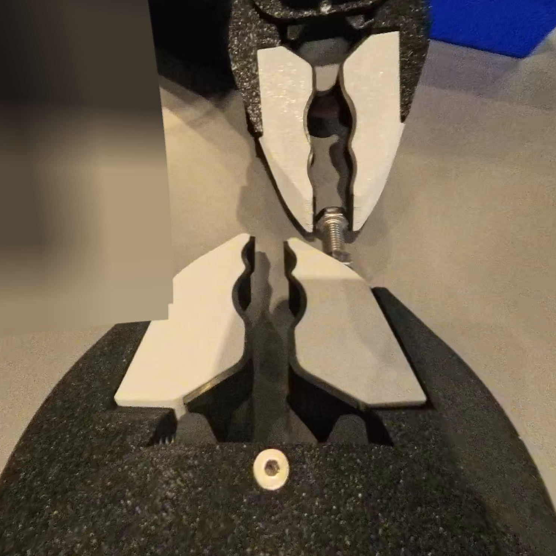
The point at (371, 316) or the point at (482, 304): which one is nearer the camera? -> Should be the point at (371, 316).
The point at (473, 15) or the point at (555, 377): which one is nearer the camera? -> Should be the point at (555, 377).
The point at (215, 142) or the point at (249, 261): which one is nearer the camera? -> Should be the point at (249, 261).
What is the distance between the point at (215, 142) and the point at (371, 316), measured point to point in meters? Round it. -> It's about 0.18 m.
